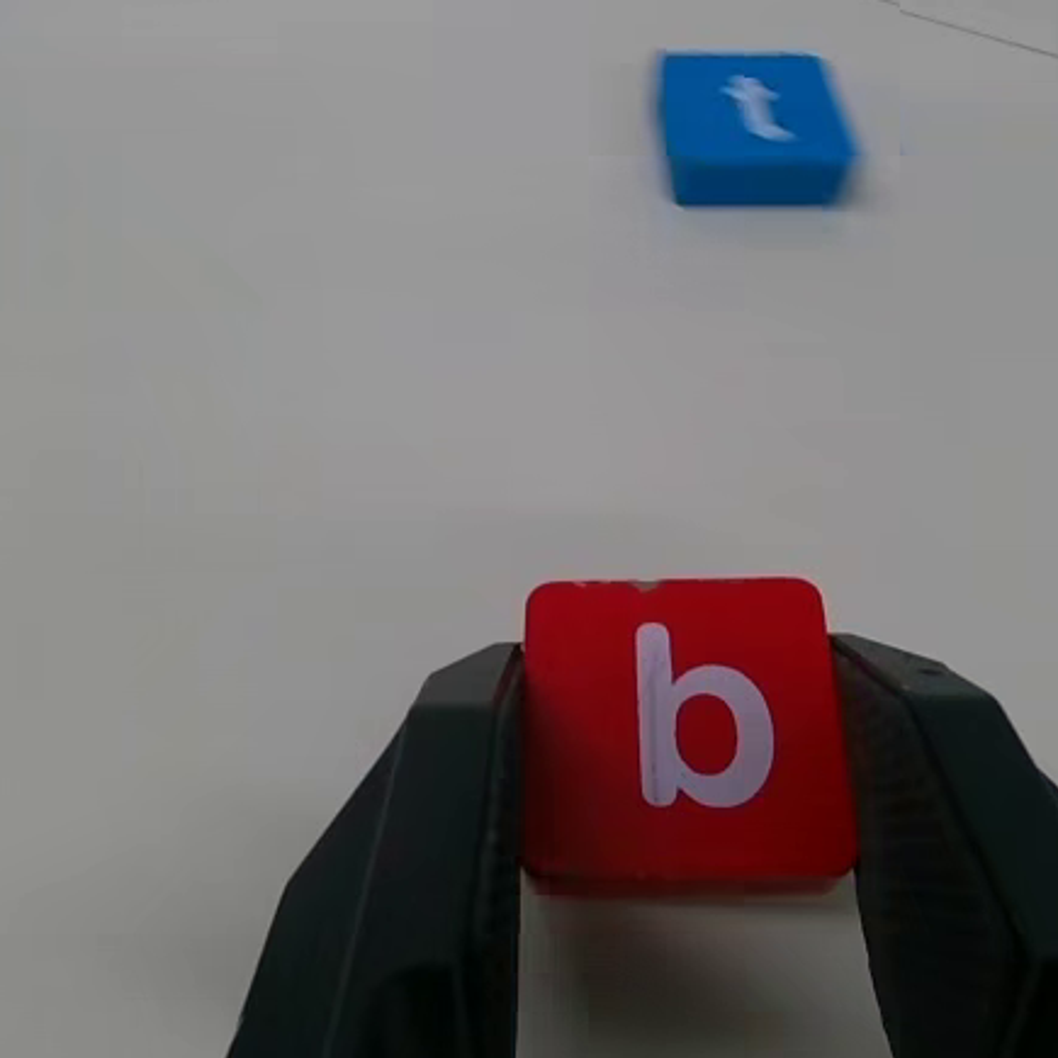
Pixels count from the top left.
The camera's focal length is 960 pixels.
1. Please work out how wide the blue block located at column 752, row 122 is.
The breadth of the blue block located at column 752, row 122 is about 0.033 metres.
